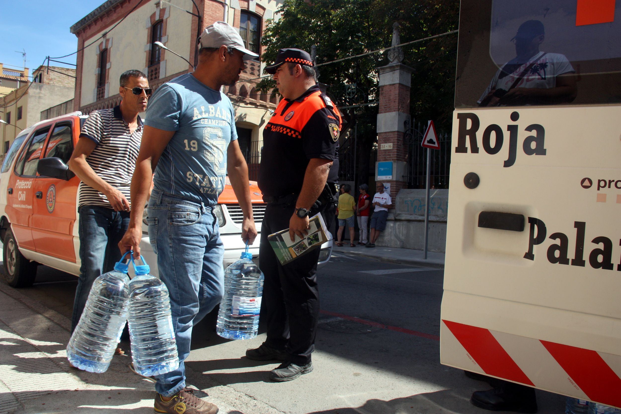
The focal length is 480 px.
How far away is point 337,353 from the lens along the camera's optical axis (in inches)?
147

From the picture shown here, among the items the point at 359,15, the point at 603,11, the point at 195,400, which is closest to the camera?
the point at 603,11

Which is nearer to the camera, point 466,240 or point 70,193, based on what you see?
point 466,240

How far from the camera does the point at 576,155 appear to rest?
1.75 meters

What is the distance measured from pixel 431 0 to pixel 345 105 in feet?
18.7

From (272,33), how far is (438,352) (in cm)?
1689

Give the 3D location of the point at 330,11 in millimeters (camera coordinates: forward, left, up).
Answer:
(17266, -727, 7043)

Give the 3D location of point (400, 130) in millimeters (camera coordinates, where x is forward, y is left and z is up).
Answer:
(13945, -2614, 2221)

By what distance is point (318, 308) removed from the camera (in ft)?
10.3

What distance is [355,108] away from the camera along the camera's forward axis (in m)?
17.5

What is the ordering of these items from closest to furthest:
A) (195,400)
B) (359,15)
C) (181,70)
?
(195,400) < (359,15) < (181,70)

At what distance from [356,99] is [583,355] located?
53.7 ft

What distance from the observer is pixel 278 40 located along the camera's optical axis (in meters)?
18.3

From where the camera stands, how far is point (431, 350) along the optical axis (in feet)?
12.8

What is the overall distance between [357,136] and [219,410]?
1519 centimetres

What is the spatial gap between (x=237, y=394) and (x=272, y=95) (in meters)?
18.1

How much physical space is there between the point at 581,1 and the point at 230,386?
2703mm

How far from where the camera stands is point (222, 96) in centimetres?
281

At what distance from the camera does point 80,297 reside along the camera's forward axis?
133 inches

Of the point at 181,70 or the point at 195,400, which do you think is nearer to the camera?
the point at 195,400

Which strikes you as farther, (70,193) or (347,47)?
(347,47)

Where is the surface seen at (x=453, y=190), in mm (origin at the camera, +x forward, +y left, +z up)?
(2002, -597, 69)

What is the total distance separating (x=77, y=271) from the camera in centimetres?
432
